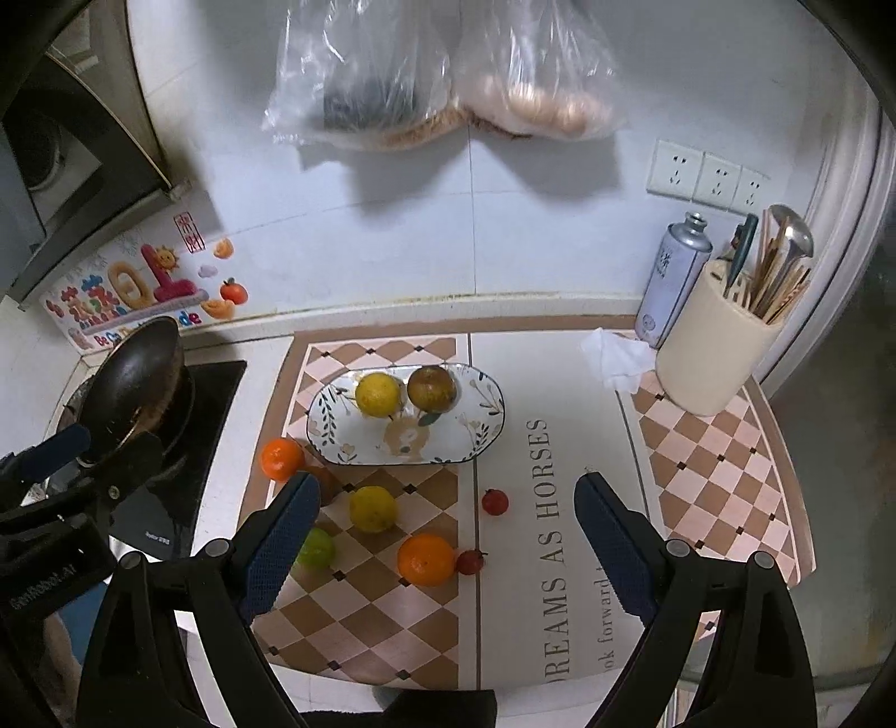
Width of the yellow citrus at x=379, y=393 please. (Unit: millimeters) About 65 millimeters.
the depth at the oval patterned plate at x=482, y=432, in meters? About 0.448 meters.
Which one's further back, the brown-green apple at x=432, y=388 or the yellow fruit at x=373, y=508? The brown-green apple.
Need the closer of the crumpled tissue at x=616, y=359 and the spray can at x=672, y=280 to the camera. The spray can.
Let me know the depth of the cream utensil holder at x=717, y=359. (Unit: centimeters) About 35.8 centimeters.
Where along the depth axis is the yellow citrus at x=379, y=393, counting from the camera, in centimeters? About 43.6 centimeters.
